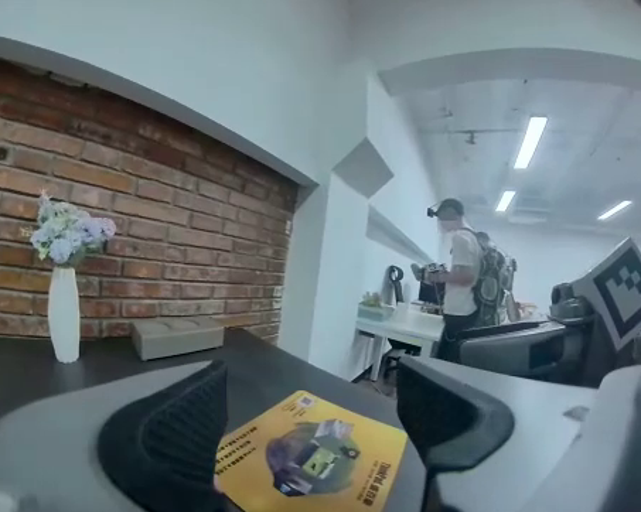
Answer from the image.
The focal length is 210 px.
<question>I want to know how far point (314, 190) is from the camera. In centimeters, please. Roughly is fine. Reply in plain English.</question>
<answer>Point (314, 190) has a depth from the camera of 96 centimetres.</answer>
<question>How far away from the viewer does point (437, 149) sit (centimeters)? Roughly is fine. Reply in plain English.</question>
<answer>From where the picture was taken, point (437, 149) is about 277 centimetres away.</answer>
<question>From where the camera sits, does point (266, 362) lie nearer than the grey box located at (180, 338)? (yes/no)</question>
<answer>no</answer>
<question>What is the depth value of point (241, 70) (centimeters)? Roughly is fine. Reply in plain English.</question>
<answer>The camera depth at point (241, 70) is 55 centimetres.</answer>
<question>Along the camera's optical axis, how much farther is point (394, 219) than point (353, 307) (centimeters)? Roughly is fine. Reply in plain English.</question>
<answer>Taking point (353, 307) as the reference, point (394, 219) is farther away by 59 centimetres.</answer>
